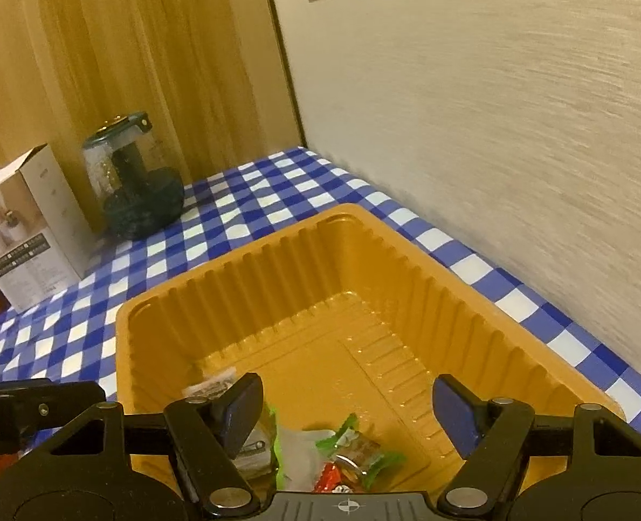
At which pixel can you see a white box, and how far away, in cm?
(26, 230), 43.2 cm

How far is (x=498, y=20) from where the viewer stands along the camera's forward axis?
0.21 meters

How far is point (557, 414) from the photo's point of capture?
156 mm

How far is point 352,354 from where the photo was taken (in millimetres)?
289

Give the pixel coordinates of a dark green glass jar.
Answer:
(139,187)

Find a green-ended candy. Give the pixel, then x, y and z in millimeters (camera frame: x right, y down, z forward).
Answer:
[363,448], at (23, 105, 207)

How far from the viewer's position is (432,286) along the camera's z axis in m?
0.24

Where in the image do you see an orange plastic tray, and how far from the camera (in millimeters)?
[295, 268], 329 millimeters

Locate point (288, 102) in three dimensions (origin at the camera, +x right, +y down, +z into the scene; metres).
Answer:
(-0.058, -0.270, 0.655)

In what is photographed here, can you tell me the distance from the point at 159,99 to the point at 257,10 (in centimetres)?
21.2

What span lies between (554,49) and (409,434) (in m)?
0.25

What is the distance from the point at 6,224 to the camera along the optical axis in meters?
0.42

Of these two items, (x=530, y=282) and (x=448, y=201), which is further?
(x=448, y=201)

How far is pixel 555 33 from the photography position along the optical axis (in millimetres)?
179

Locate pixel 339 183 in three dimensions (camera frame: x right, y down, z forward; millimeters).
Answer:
(25, -101, 525)

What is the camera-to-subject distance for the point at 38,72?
45.7 centimetres

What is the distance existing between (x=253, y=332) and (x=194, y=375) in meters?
0.06

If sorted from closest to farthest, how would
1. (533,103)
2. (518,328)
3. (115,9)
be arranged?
(518,328), (533,103), (115,9)

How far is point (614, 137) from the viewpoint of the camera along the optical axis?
6.88 inches

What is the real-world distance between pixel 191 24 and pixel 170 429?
0.63 metres

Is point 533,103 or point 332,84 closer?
point 533,103
